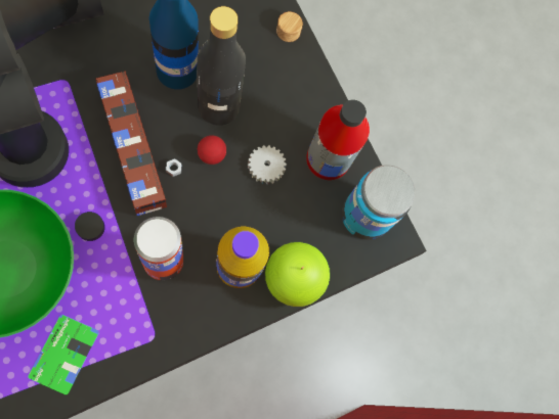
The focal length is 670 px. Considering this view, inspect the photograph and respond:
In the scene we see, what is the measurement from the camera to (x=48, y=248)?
2.843 ft

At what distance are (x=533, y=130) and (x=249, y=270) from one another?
1482mm

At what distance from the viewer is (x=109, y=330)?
0.857 metres

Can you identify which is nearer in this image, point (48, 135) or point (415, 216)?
point (48, 135)

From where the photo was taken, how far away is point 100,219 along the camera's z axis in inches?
34.65

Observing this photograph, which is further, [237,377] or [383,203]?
[237,377]

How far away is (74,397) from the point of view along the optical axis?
831 mm

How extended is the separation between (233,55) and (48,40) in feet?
1.066

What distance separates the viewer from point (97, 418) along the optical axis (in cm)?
165.1

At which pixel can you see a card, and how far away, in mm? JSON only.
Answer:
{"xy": [63, 355], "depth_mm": 842}

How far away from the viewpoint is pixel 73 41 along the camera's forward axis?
959 millimetres

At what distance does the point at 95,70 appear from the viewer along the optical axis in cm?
95.1

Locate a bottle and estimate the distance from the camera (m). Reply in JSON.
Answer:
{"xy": [338, 140], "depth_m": 0.824}

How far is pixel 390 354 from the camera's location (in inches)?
69.85

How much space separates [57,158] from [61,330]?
0.222 metres

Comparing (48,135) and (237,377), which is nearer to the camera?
(48,135)

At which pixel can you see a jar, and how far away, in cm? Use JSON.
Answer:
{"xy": [378, 201], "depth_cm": 81.3}

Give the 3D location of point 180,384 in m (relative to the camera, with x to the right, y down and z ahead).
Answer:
(-0.250, 0.445, 1.694)

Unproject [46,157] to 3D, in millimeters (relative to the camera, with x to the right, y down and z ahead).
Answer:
(-303, -67, 872)

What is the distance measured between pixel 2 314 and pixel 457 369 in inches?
50.68
